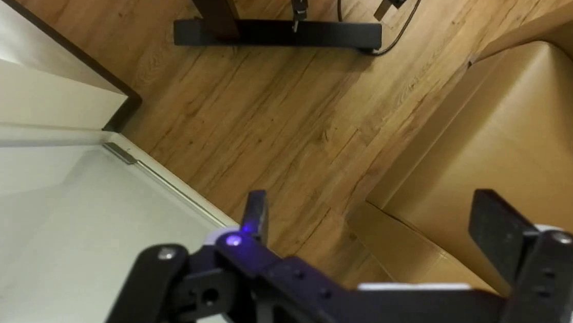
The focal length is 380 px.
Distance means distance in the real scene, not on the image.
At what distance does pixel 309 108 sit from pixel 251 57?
273mm

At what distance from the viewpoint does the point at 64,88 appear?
2.901 ft

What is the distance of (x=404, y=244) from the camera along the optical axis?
2.575 feet

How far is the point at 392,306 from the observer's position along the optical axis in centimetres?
8.9

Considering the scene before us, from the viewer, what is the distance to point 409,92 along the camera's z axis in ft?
4.52

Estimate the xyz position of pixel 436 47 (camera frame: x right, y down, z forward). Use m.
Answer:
(0.550, -0.420, 1.372)

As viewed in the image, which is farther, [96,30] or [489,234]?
[96,30]

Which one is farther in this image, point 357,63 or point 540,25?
point 357,63

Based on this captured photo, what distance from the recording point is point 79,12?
1318mm

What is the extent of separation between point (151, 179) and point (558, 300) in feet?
4.52

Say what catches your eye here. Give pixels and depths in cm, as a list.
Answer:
- brown chair [510, 128]: 87.3 cm

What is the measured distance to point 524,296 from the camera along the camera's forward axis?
8.3 cm

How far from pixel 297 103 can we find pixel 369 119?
27.2 centimetres

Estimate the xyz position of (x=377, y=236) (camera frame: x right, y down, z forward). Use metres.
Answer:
(0.233, 0.193, 0.952)

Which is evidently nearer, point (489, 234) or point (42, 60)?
point (489, 234)

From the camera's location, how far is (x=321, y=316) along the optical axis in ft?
0.26

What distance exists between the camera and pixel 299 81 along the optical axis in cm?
135.7

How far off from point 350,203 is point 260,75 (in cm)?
57.1
